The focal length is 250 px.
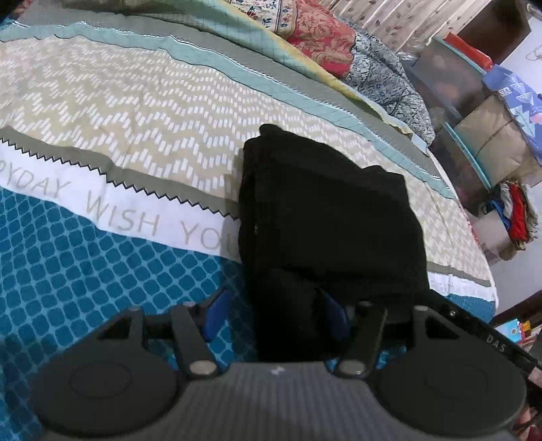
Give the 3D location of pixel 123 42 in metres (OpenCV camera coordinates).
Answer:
(-0.258, -0.318, 0.271)

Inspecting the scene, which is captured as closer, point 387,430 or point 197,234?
point 387,430

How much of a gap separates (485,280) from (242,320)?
0.652 m

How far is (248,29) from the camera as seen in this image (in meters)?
0.425

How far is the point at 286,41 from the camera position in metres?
0.505

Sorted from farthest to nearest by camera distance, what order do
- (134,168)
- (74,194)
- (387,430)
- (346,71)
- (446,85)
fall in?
(446,85), (346,71), (134,168), (74,194), (387,430)

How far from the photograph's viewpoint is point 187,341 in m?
0.070

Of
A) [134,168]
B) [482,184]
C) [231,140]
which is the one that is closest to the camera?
[134,168]

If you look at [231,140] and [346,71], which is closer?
[231,140]

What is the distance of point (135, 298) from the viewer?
13.3 centimetres

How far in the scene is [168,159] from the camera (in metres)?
0.202

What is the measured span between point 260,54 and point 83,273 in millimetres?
557

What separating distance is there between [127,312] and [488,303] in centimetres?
65.9

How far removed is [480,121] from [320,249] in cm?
106.7

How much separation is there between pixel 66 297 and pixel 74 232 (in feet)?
0.144

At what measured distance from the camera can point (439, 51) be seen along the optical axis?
2.922ft

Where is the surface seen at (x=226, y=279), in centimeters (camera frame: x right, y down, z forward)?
(-3.7, 3.4, 17.6)

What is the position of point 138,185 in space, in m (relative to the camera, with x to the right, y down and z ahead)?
(-0.108, -0.036, 0.173)

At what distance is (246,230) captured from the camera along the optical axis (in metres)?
0.197

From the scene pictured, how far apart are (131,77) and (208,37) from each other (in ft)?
0.905

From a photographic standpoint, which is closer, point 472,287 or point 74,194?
point 74,194

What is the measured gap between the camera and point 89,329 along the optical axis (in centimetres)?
10.6

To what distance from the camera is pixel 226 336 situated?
0.500ft
